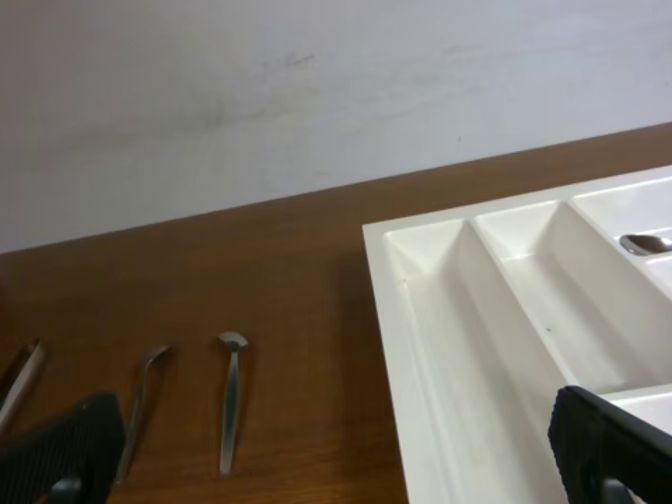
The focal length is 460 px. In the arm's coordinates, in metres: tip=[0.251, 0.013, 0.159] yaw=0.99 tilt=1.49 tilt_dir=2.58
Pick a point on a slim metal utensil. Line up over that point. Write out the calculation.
Slim metal utensil: at (231, 338)
Going straight down, the gripper lands: below the image
Offset right in the image ~ -0.128 m
Offset up in the image ~ 0.233 m
Image right, in the arm's axes = (cos(yaw), sin(yaw)) = (cos(0.99), sin(0.99)) = (0.549, 0.836)
Image up, in the arm's axes = (-sin(yaw), cos(yaw)) = (-0.836, 0.549)
Move = offset right * image right + offset up * image up = -0.128 * (0.549, 0.836) + 0.233 * (-0.836, 0.549) = (-0.265, 0.021) m
Target = tip + move = (0.251, 0.013) + (-0.265, 0.021) = (-0.014, 0.034) m
Length of the move = sqrt((-0.265)**2 + 0.021**2) = 0.266 m
Lined up to begin with (within 0.02 m)? 0.266 >= 0.02, so no
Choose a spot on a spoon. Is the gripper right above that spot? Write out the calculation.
Spoon: at (641, 244)
Going straight down, the gripper lands: below the image
Offset right in the image ~ 0.229 m
Offset up in the image ~ 0.270 m
Image right, in the arm's axes = (cos(yaw), sin(yaw)) = (cos(0.99), sin(0.99)) = (0.549, 0.836)
Image up, in the arm's axes = (-sin(yaw), cos(yaw)) = (-0.836, 0.549)
Move = offset right * image right + offset up * image up = 0.229 * (0.549, 0.836) + 0.270 * (-0.836, 0.549) = (-0.100, 0.340) m
Target = tip + move = (0.251, 0.013) + (-0.100, 0.340) = (0.151, 0.353) m
Length of the move = sqrt((-0.100)**2 + 0.340**2) = 0.354 m
Lined up (within 0.02 m)? 0.354 >= 0.02, so no
